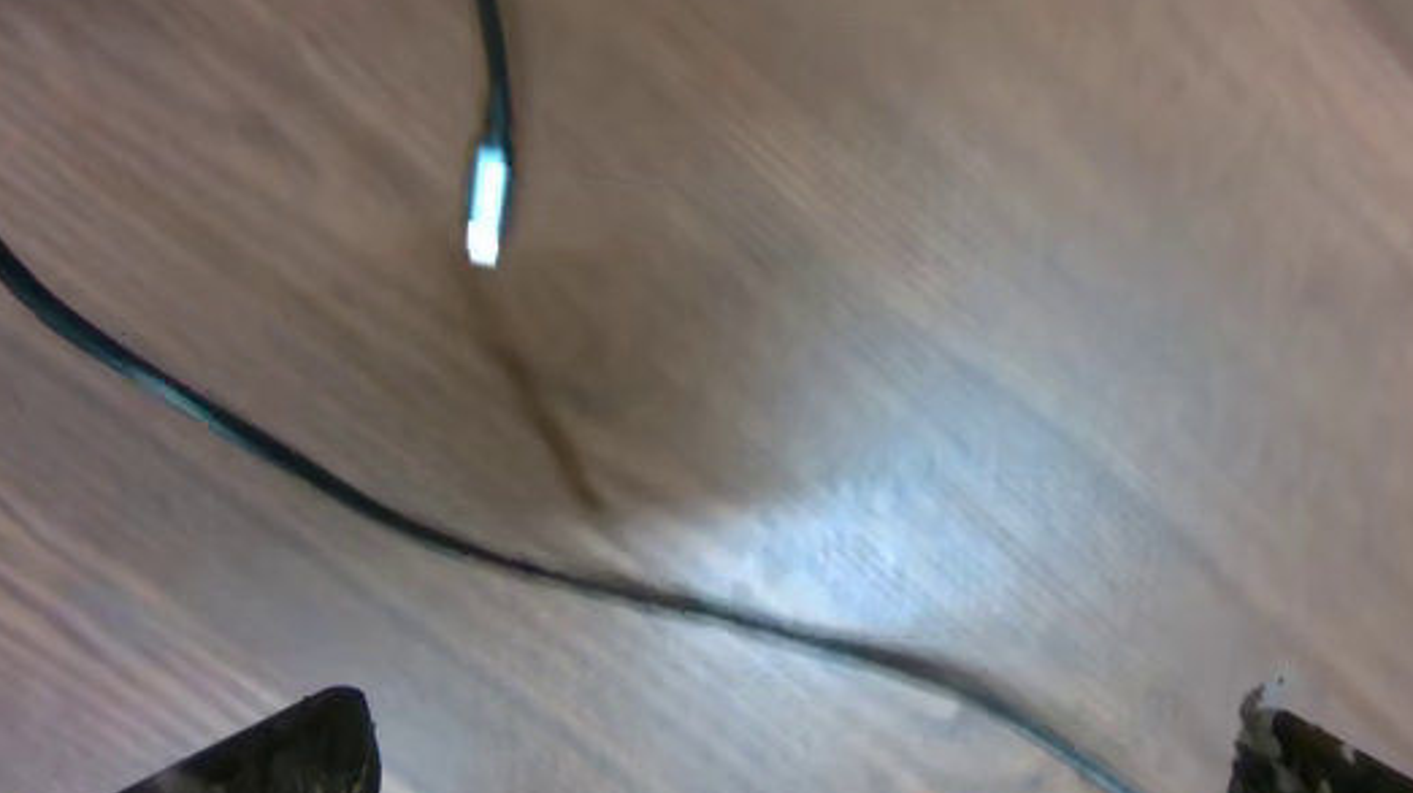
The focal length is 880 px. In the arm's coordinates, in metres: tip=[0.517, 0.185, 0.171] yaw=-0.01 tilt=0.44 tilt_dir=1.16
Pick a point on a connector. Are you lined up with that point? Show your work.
Connector: pixel (494, 174)
Spot straight below the gripper: (708, 514)
Error right in the picture ~ -0.062 m
Error up in the picture ~ 0.098 m
Picture right, in the arm's axes = (cos(yaw), sin(yaw)) = (cos(-0.01), sin(-0.01)) = (1.000, -0.010)
Picture up, in the arm's axes = (-sin(yaw), cos(yaw)) = (0.010, 1.000)
Move = error right * picture right + error up * picture up = -0.062 * (1.000, -0.010) + 0.098 * (0.010, 1.000) = (-0.061, 0.099) m
Goal = tip + move = (0.517, 0.185) + (-0.061, 0.099) = (0.456, 0.284) m
Length of the move = sqrt((-0.061)**2 + 0.099**2) = 0.116 m
Lined up (within 0.02 m)? 0.116 >= 0.02, so no
